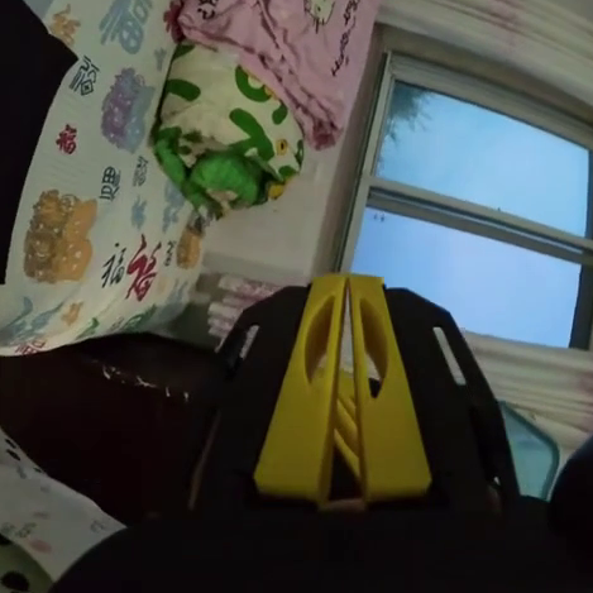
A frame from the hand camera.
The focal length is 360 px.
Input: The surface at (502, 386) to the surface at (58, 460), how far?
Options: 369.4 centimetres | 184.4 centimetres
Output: 184.4 centimetres
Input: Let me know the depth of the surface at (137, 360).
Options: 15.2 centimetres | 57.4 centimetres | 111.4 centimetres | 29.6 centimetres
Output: 111.4 centimetres
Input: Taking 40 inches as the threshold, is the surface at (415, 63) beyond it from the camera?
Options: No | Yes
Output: Yes
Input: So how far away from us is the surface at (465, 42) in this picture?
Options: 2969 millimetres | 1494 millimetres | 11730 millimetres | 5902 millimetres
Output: 1494 millimetres
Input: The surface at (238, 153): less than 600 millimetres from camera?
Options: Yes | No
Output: No
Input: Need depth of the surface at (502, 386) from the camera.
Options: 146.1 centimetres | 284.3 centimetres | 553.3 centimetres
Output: 146.1 centimetres
